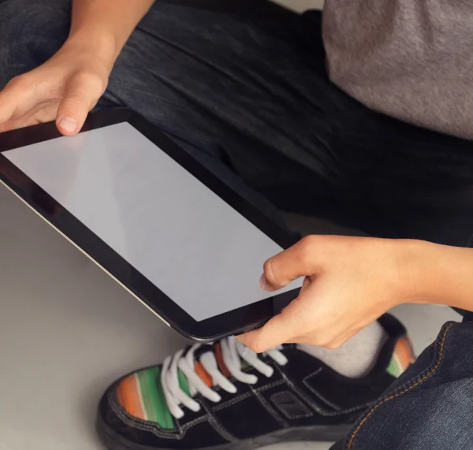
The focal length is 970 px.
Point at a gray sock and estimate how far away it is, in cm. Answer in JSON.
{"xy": [352, 352], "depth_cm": 83.1}
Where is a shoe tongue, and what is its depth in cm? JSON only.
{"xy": [202, 369], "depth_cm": 83.4}
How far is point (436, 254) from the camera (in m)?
0.697
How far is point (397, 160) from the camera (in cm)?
87.0
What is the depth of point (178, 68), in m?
0.890
